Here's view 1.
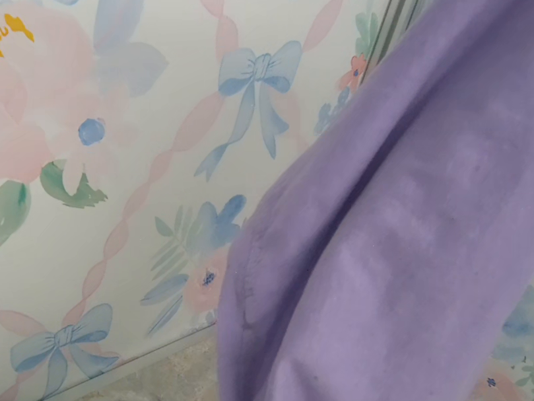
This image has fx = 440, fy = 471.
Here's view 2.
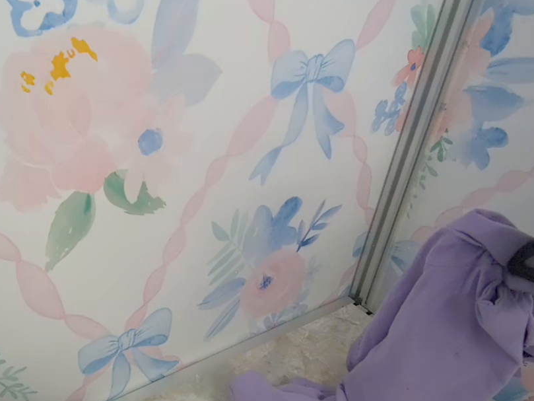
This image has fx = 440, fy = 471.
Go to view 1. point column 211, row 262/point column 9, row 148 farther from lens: point column 211, row 262
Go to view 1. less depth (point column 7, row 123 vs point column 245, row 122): point column 7, row 123
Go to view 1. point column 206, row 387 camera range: 61.3 cm
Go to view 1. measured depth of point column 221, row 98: 56.3 cm
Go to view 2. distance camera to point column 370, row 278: 90.2 cm
